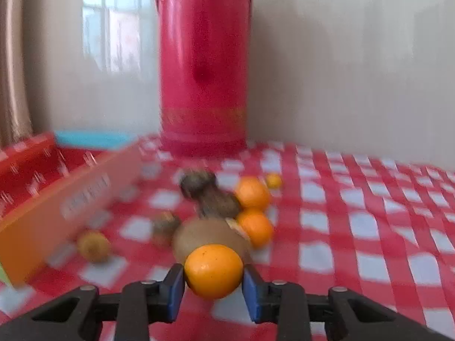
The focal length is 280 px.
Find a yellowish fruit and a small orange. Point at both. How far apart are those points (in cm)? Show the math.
Yellowish fruit: at (93, 246), depth ~ 20.8 cm
Small orange: at (214, 271), depth ~ 12.3 cm
Offset in the image plane ~ 9.8 cm
Depth offset = 20.8 - 12.3 = 8.5 cm
Total distance = sqrt(offset in the image plane**2 + depth offset**2) = sqrt(9.8**2 + 8.5**2) = 13.0 cm
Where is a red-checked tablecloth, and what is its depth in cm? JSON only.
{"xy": [388, 250], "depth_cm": 22.8}
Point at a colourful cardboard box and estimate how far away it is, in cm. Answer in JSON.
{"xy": [46, 213], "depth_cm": 20.6}
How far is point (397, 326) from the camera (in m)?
0.06
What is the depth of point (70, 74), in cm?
58.4
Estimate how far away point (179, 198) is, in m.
0.32
